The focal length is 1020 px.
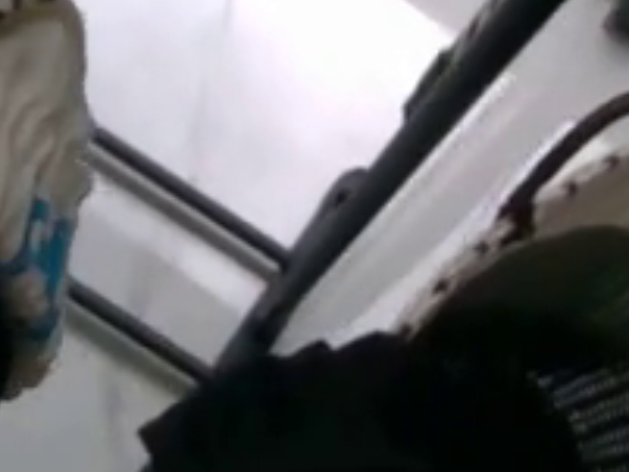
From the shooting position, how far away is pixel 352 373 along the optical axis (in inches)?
21.50

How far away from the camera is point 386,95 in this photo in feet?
3.507

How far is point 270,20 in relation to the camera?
1063 millimetres

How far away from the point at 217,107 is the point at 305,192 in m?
0.121

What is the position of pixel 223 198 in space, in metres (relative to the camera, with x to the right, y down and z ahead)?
(-0.085, -0.038, 0.991)

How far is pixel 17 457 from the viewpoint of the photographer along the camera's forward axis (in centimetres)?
88.6

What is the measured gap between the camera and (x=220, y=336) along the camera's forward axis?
0.950 m

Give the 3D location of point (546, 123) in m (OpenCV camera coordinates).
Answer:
(0.259, -0.126, 1.117)

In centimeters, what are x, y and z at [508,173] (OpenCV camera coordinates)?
(20.9, -6.8, 108.4)

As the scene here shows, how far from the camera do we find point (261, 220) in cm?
99.3

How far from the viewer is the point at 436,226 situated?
40.95 inches

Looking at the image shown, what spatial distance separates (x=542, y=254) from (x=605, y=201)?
0.297 feet

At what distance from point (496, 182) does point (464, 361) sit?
0.228 metres

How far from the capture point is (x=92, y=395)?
0.912m

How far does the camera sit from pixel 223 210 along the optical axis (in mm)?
963
